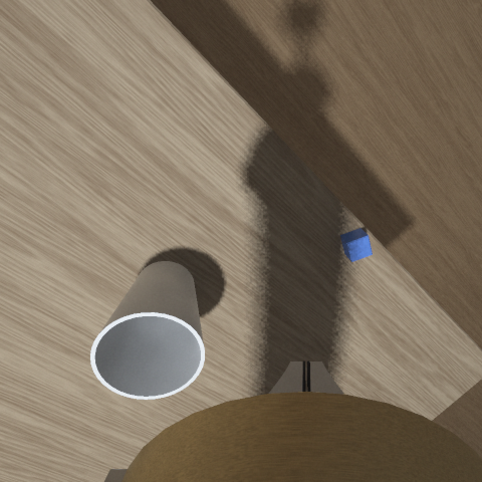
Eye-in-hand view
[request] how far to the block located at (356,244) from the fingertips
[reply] 247 mm
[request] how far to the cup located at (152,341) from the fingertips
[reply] 243 mm
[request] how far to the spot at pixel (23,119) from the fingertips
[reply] 303 mm
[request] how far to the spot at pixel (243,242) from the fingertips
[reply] 245 mm
